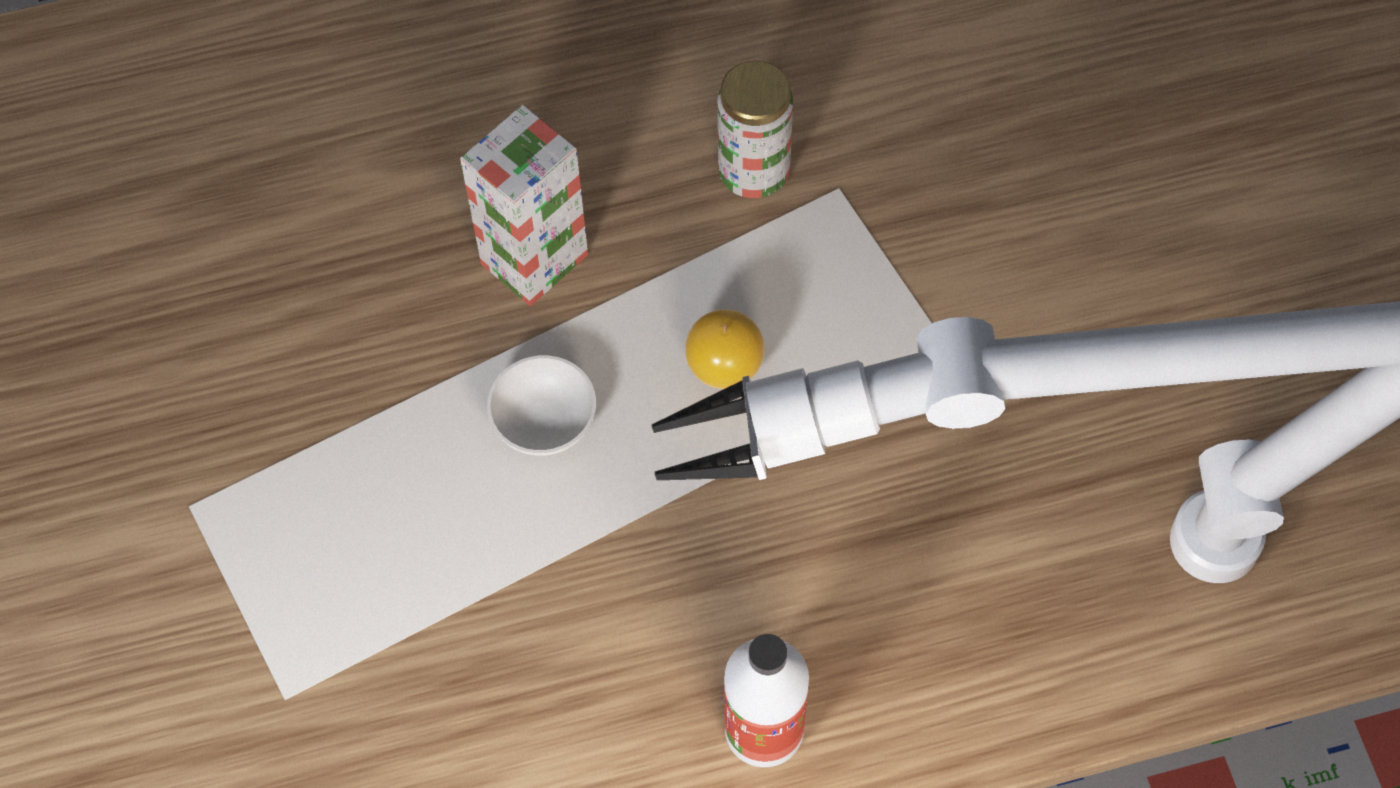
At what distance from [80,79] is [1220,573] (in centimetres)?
119.2

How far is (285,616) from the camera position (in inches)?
77.58

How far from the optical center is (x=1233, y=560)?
76.70 inches

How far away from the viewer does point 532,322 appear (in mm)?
2099

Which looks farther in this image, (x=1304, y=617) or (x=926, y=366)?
(x=1304, y=617)

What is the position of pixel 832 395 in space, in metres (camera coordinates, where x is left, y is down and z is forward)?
(-0.100, 0.001, 1.700)

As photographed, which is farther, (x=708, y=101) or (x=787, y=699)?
(x=708, y=101)

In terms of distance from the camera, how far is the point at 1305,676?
6.356ft

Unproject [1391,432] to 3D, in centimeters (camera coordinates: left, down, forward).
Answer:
(-62.5, 3.5, 203.9)

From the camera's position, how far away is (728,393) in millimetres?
1777

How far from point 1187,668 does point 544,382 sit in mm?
625

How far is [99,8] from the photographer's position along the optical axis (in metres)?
2.264

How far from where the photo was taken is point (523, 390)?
205.8 cm

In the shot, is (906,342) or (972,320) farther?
(906,342)

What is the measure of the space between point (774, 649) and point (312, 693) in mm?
439

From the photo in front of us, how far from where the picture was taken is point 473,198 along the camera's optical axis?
2010mm

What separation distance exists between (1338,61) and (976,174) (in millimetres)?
385
